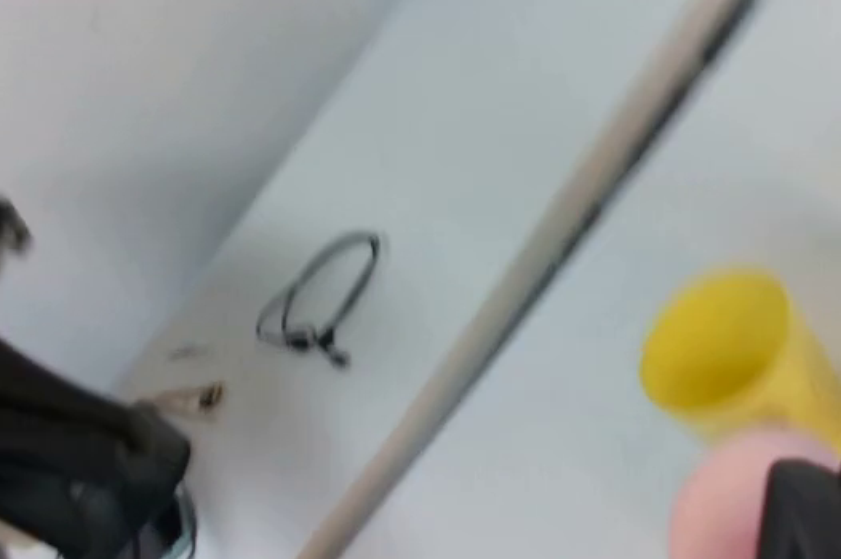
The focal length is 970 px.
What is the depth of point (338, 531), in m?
0.723
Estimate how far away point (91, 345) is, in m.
1.408
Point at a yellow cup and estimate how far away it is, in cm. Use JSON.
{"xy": [733, 360], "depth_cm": 47.3}
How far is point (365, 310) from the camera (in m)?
0.860
